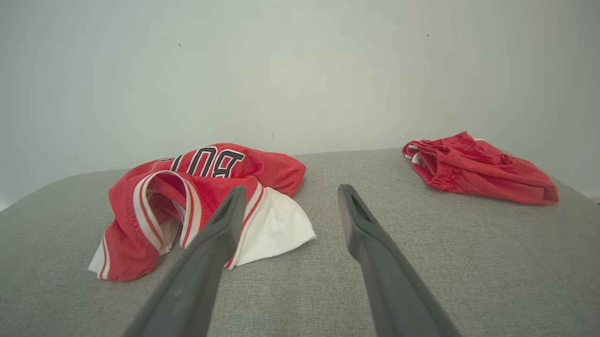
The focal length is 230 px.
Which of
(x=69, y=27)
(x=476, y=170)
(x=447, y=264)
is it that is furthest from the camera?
(x=69, y=27)

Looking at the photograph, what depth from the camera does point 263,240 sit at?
0.241m

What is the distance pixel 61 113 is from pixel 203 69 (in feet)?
1.534

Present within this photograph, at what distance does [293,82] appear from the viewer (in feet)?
1.825

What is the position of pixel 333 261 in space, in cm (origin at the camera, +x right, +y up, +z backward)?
(3.4, -9.4, -22.6)

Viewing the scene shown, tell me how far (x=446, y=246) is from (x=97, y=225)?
0.441 metres

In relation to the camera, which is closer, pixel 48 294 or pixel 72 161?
pixel 48 294

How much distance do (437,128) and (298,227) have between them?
513mm

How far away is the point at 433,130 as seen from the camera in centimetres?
58.5

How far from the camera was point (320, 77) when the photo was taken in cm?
54.8

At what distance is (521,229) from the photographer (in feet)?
0.788

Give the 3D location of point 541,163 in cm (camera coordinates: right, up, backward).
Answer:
(66.7, 0.7, -60.4)

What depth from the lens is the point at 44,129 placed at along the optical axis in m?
0.664

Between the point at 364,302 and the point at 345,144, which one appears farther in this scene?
the point at 345,144

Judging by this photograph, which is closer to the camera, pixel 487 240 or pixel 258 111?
pixel 487 240

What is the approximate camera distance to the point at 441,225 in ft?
0.829

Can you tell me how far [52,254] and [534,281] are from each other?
52.7 cm

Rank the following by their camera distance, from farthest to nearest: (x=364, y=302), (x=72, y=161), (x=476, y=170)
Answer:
(x=72, y=161)
(x=476, y=170)
(x=364, y=302)

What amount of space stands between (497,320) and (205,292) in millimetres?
225

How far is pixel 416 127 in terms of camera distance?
584 mm

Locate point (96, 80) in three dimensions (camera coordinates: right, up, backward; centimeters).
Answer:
(-53.1, 22.7, -58.5)

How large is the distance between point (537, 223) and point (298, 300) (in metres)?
0.278

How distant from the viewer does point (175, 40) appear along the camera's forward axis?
531 millimetres
